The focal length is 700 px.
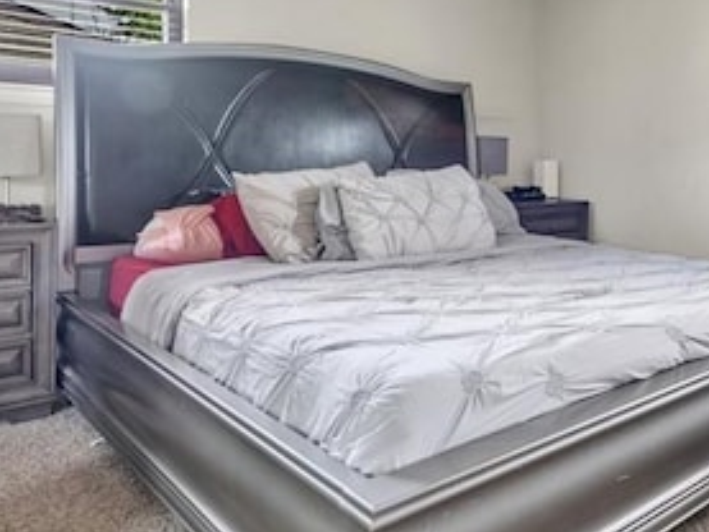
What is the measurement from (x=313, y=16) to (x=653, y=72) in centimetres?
207

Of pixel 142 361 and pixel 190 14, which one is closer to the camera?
pixel 142 361

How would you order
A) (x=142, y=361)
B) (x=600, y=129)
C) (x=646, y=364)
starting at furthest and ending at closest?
(x=600, y=129) → (x=142, y=361) → (x=646, y=364)

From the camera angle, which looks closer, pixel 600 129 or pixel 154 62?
pixel 154 62

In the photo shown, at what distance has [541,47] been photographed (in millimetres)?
4813

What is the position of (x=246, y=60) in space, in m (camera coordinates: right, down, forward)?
(-0.50, -1.02, 3.56)

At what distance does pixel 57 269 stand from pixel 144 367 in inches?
40.3

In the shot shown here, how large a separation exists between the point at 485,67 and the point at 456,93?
20.8 inches

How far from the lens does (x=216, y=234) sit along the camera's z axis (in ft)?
10.2

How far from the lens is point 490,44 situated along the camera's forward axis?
4607mm

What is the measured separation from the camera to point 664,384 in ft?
5.66

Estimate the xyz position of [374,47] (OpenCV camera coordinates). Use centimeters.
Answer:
(14, -131, 413)

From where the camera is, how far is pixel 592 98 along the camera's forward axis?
444cm

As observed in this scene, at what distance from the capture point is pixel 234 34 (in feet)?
12.1

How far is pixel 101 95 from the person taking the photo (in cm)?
322

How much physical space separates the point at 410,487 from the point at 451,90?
3273 millimetres

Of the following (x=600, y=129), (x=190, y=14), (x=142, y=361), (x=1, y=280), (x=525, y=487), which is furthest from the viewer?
(x=600, y=129)

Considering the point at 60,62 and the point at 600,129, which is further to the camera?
the point at 600,129

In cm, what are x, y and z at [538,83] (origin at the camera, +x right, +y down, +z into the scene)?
(134, -134, 485)

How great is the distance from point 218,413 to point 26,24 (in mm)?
2305

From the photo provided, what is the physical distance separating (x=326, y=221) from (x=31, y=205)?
1.19 meters

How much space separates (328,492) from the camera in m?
1.38

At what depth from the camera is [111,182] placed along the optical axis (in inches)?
128
